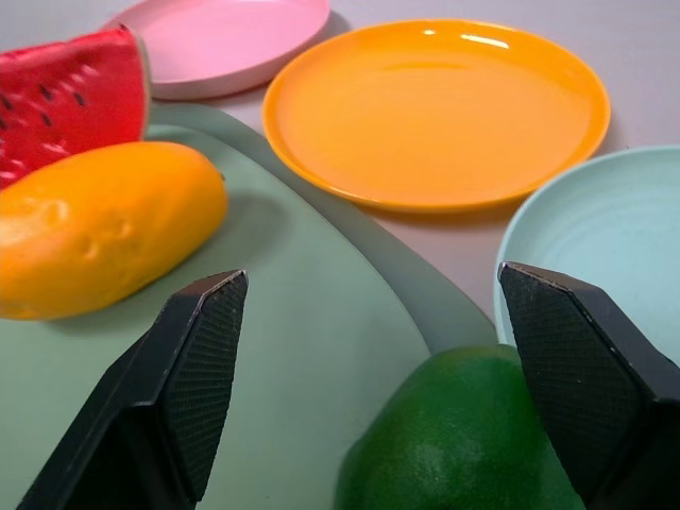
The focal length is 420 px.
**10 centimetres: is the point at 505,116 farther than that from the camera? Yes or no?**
Yes

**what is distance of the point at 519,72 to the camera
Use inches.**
Around 10.6 inches

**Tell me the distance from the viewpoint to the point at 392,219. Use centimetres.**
Around 20.4 centimetres

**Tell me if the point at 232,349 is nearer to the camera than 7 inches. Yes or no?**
Yes

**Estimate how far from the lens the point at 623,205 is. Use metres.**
Around 0.184 metres

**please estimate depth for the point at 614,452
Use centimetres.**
Around 6.3 centimetres

